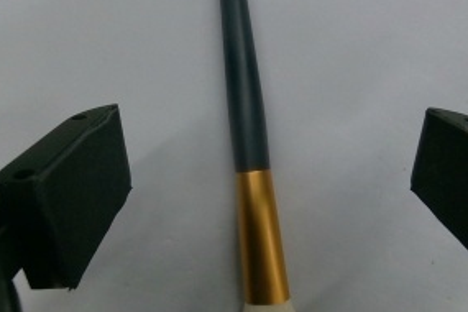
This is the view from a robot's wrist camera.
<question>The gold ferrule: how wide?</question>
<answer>1.4 cm</answer>
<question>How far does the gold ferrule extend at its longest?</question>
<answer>4.6 cm</answer>
